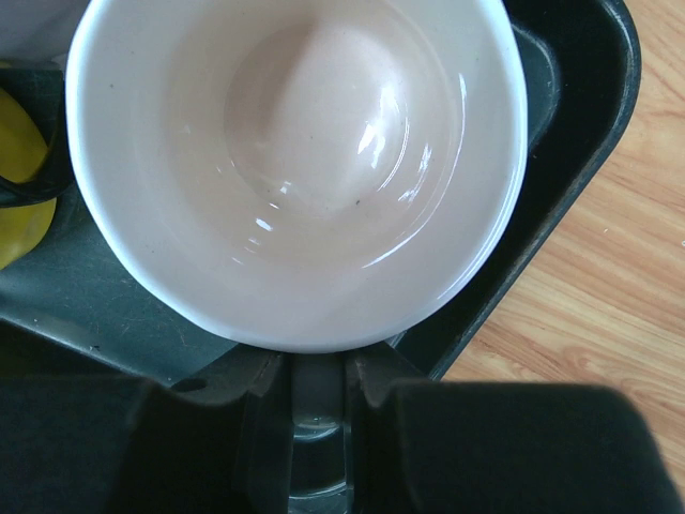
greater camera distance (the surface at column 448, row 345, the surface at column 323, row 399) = the surface at column 448, row 345
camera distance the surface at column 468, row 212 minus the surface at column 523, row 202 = -7 centimetres
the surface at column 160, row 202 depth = 10 centimetres
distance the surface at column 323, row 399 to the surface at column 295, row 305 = 2 centimetres
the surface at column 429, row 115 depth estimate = 11 centimetres
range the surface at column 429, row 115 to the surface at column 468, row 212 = 3 centimetres
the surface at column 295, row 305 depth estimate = 10 centimetres
